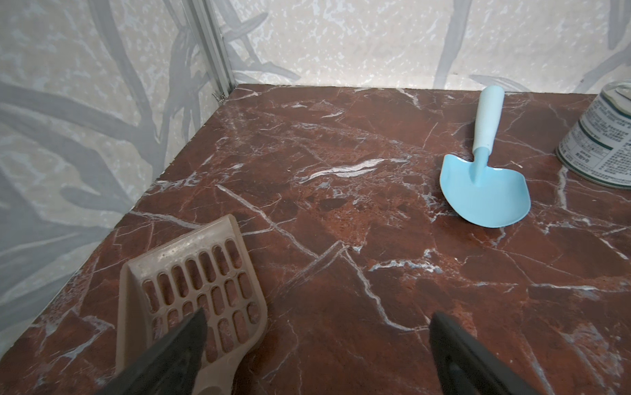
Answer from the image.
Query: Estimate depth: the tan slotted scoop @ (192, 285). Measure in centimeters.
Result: 18 centimeters.
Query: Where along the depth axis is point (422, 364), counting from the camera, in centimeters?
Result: 15 centimeters.
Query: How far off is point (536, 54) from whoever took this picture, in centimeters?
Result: 34 centimeters.
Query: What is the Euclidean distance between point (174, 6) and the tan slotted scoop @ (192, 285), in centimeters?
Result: 39 centimeters.
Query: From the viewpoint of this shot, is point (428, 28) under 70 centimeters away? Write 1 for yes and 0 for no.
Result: 1
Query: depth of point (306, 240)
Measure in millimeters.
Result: 206 millimeters.
